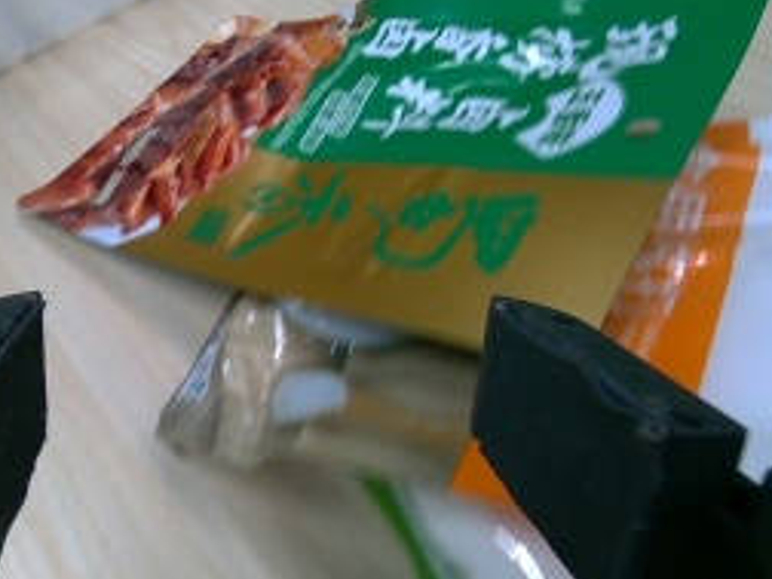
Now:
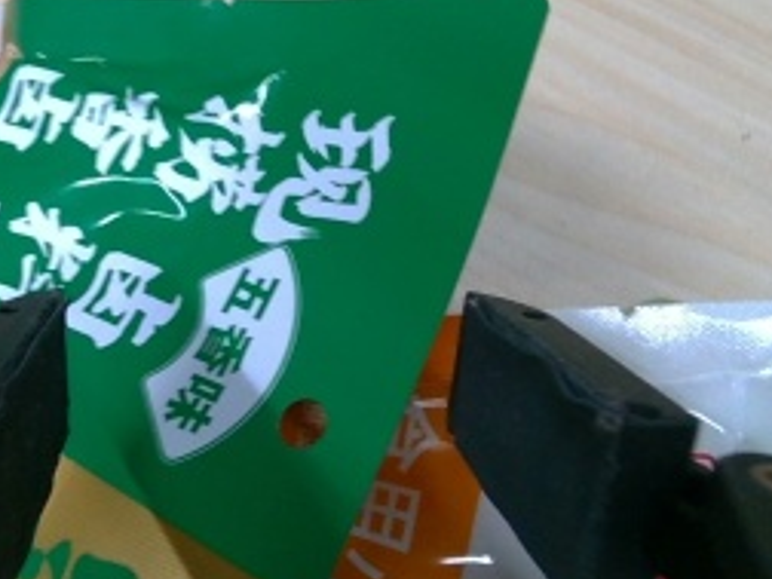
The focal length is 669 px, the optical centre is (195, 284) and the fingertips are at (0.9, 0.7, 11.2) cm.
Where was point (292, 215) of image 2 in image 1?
[607, 67]
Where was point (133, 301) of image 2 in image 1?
[491, 114]
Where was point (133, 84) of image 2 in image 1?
[476, 23]
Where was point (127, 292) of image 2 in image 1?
[484, 112]
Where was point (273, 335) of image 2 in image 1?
[608, 108]
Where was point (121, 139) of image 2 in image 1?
[472, 46]
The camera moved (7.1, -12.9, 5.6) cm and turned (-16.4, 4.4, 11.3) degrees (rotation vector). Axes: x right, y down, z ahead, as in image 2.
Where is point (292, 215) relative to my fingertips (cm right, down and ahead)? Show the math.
Match in image 1: (607, 67)
Lens distortion: small
With the camera's turn undone = (607, 67) rotated by (16.4, -4.4, -11.3) degrees = (525, -243)
Shift in y = -243 - 215 = -458 px
Pixels from centre = -243 - 284 = -527 px
Depth = (focal length × move down - pixels from centre × move ahead) / shift = (669 × (-12.9) - (-527) × 5.6) / (-458) = (-8630.1 - (-2951.2)) / (-458) = -5678.9 / (-458) = 12.4 cm
Right of the camera = (x - centre x) × depth / focal length = (292 - 195) × 12.4 / 669 = 1.8 cm
Down from the camera = (y - centre y) × depth / focal length = (215 - 284) × 12.4 / 669 = -1.3 cm
Offset = (right, down, depth) - fingertips = (1.8, -1.3, 12.4) - (0.9, 0.7, 11.2) = (0.9, -2.0, 1.2) cm
Between the fingers? no
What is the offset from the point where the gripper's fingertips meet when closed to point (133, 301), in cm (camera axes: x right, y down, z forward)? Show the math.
Match in image 1: (491, 114)
Lens distortion: small
With the camera's turn undone = (491, 114) rotated by (16.4, -4.4, -11.3) degrees = (405, -161)
Shift in y = -161 - 301 = -462 px
Pixels from centre = -161 - 284 = -445 px
Depth = (focal length × move down - pixels from centre × move ahead) / shift = (669 × (-12.9) - (-445) × 5.6) / (-462) = (-8630.1 - (-2492)) / (-462) = -6138.1 / (-462) = 13.3 cm
Right of the camera = (x - centre x) × depth / focal length = (133 - 195) × 13.3 / 669 = -1.2 cm
Down from the camera = (y - centre y) × depth / focal length = (301 - 284) × 13.3 / 669 = 0.3 cm
Offset = (right, down, depth) - fingertips = (-1.2, 0.3, 13.3) - (0.9, 0.7, 11.2) = (-2.1, -0.4, 2.1) cm
Between the fingers? no
